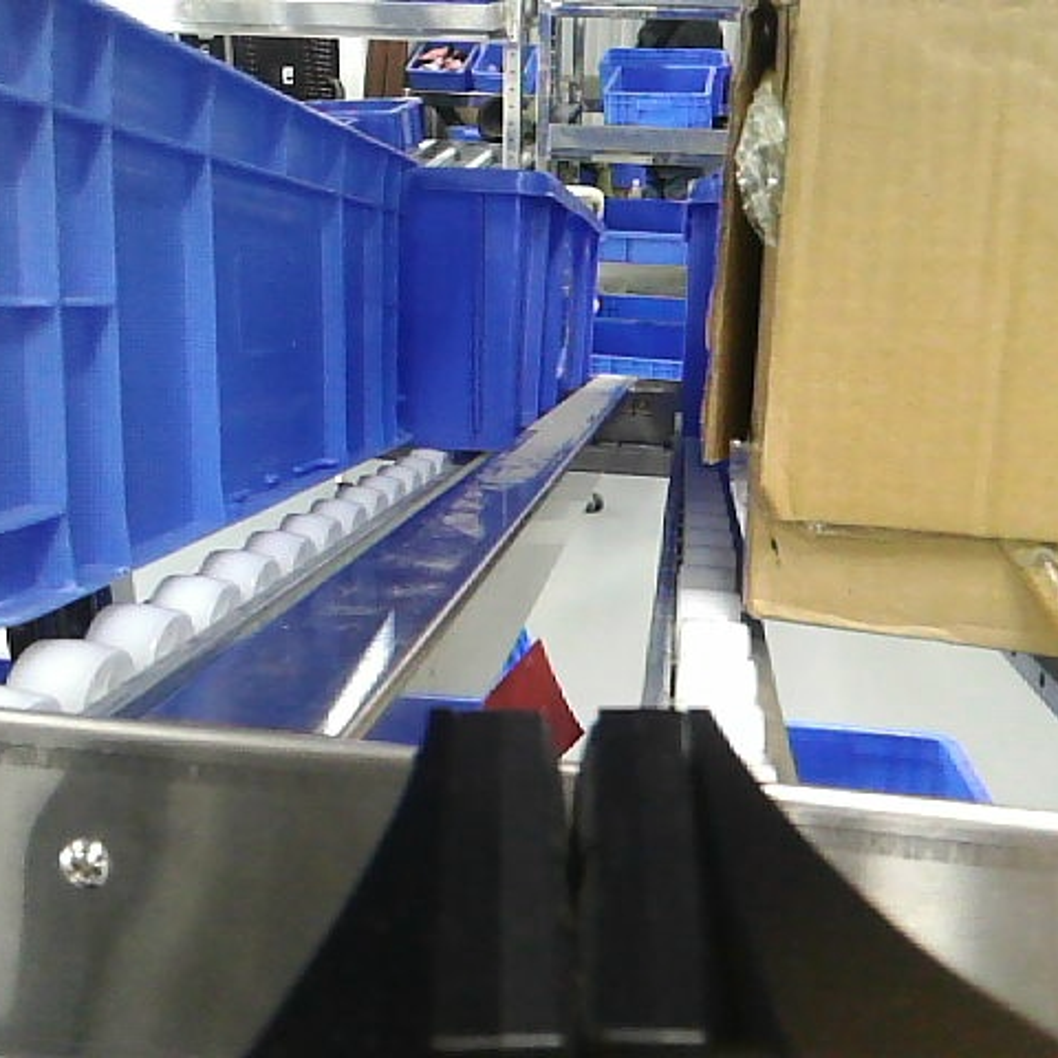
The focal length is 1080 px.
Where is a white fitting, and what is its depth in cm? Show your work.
Location: (71, 671)
Opposite edges: (27, 649), (109, 689)
Apparent size = √((109 - 27)² + (689 - 649)²) = 91 px
Physical size ≈ 2.4 cm
Distance from the camera = focal length · physical size / apparent size = 1080 · 2.4 / 91 = 28.5 cm
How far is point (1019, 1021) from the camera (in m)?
0.067
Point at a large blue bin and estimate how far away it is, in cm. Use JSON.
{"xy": [131, 263], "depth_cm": 32.3}
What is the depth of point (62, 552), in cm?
28.8
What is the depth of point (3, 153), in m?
0.259
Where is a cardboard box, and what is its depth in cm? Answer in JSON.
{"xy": [1012, 298], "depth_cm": 30.8}
